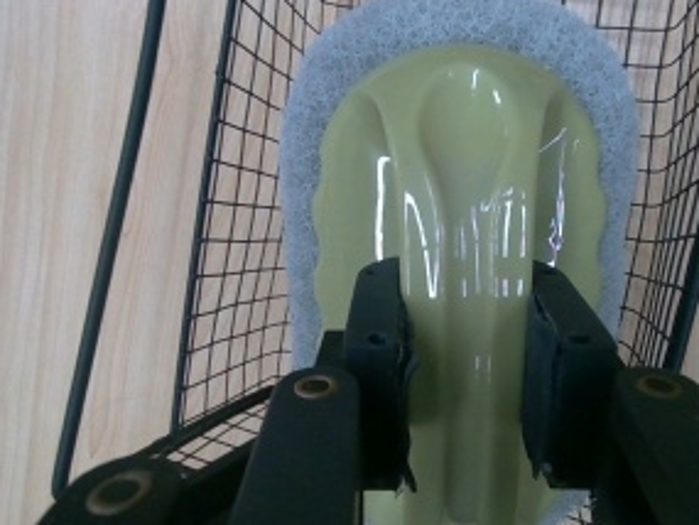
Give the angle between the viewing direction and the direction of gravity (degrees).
23°

